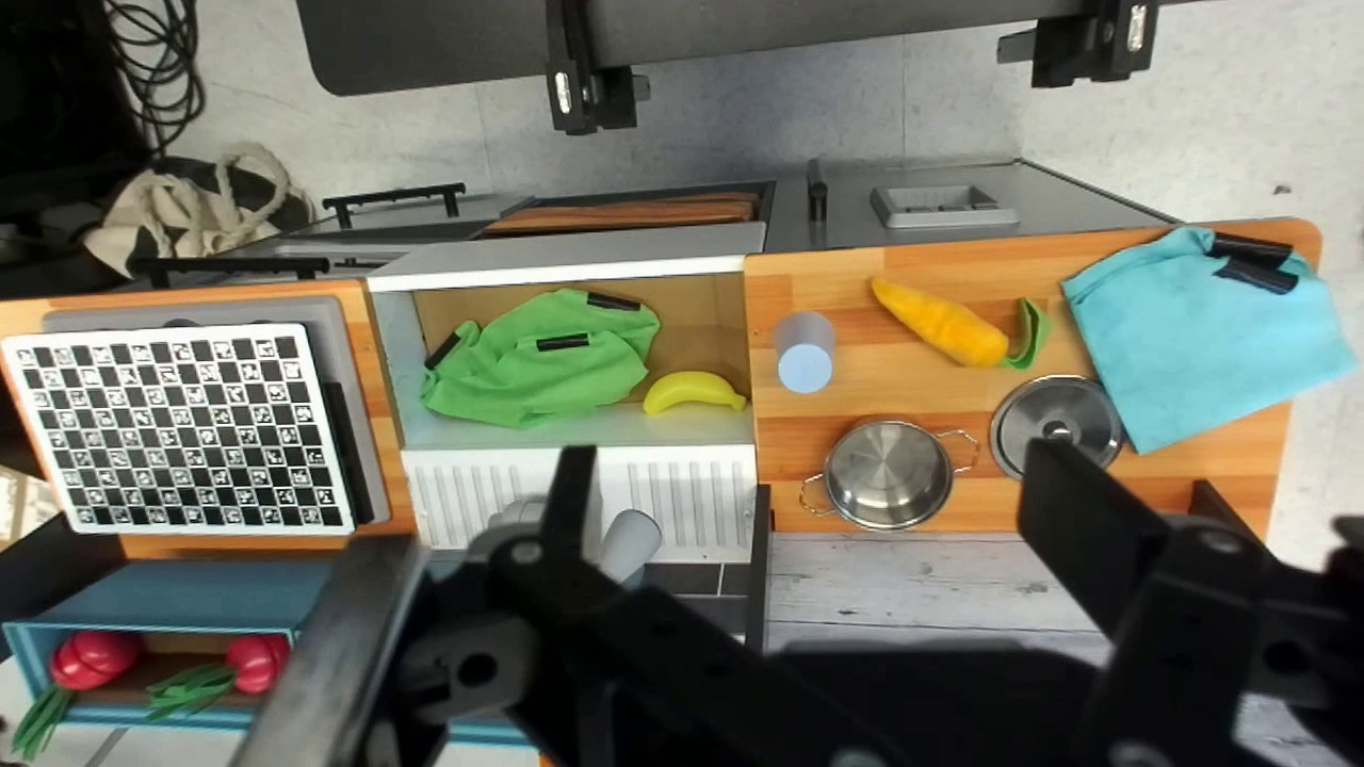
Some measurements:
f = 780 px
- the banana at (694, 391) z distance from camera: 74.7 cm
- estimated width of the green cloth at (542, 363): 11.5 cm
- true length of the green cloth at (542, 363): 25.7 cm
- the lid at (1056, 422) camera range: 61.2 cm
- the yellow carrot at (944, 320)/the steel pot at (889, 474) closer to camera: the yellow carrot
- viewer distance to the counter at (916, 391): 62.4 cm
